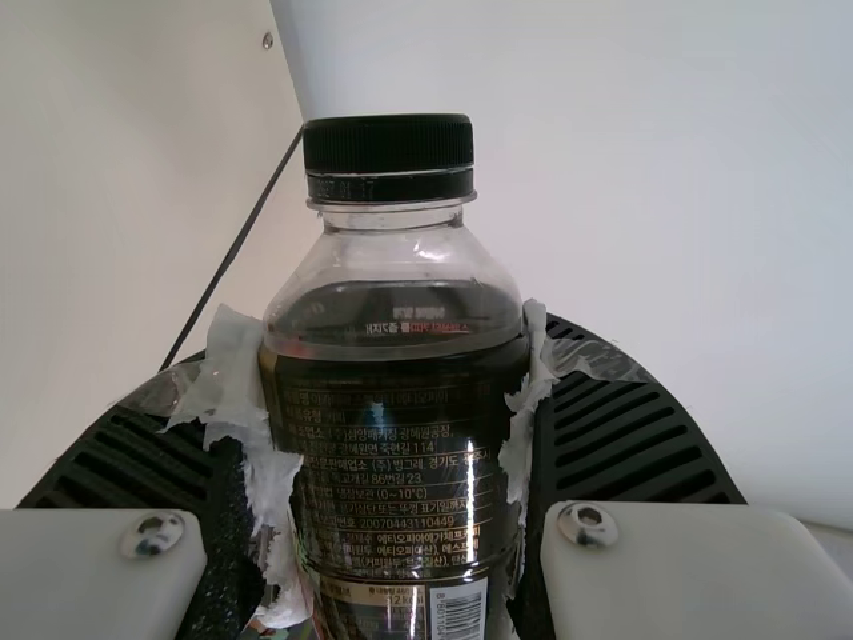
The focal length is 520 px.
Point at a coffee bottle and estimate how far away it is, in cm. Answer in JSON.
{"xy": [395, 442], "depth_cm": 9.4}
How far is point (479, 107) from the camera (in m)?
0.507
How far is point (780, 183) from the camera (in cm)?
46.2
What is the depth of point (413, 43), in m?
0.471
